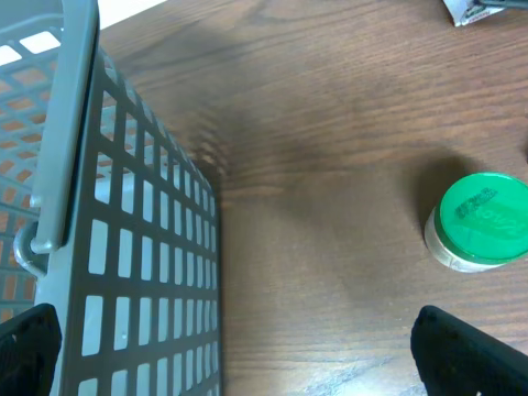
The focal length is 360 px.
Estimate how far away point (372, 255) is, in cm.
35.0
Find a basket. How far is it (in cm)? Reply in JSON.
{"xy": [50, 208], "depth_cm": 12.9}
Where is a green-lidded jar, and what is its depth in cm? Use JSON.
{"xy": [487, 221], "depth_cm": 25.1}
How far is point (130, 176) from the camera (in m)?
0.23
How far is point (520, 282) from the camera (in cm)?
30.5
